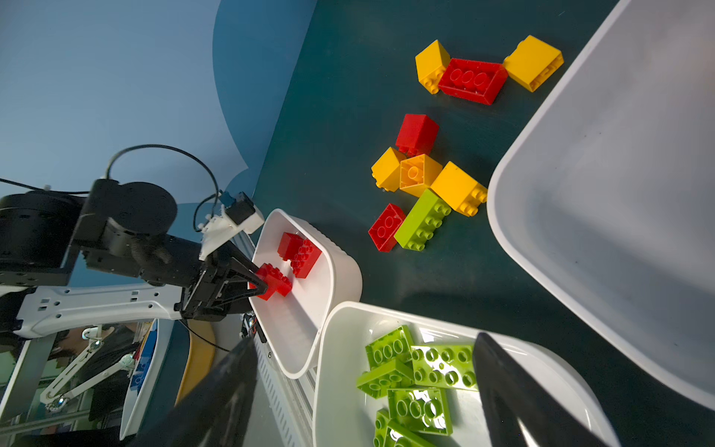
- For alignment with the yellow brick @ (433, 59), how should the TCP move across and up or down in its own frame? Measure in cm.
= right: 9.2 and up: 9.8
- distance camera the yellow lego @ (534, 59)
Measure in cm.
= 22.9
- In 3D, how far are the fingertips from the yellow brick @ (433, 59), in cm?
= 30.8
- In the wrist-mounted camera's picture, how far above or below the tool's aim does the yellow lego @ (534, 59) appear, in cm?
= up: 9.6
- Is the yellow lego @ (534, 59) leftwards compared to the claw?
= no
